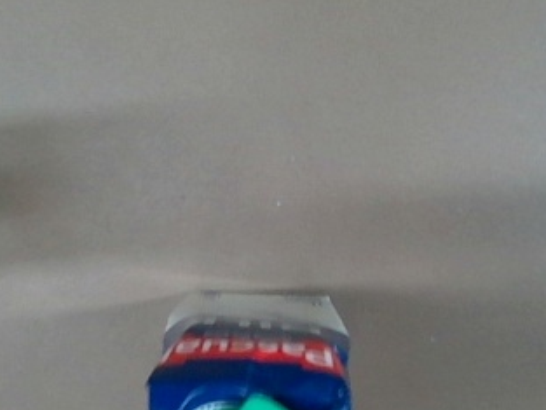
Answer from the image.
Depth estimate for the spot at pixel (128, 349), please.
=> Roughly 35.7 centimeters
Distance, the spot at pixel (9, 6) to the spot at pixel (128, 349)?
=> Roughly 18.5 centimeters
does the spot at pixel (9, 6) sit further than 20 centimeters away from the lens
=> Yes
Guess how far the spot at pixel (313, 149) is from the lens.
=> Roughly 35.8 centimeters
